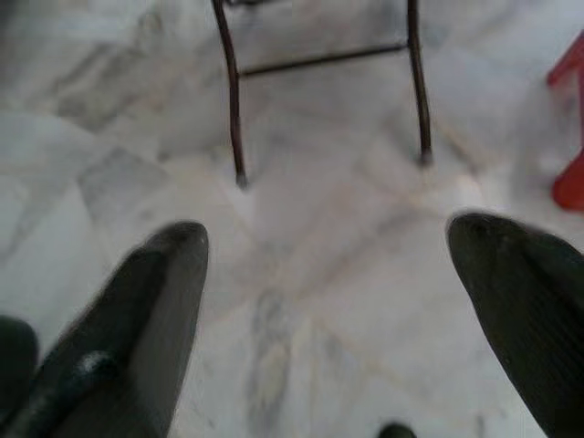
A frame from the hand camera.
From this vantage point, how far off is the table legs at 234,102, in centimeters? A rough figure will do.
80 centimeters
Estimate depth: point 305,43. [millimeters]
937 millimeters
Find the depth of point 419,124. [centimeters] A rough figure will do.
76 centimeters
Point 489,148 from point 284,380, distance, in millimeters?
644 millimeters
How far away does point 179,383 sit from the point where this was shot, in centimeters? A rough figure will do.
8 centimeters
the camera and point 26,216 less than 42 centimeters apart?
no
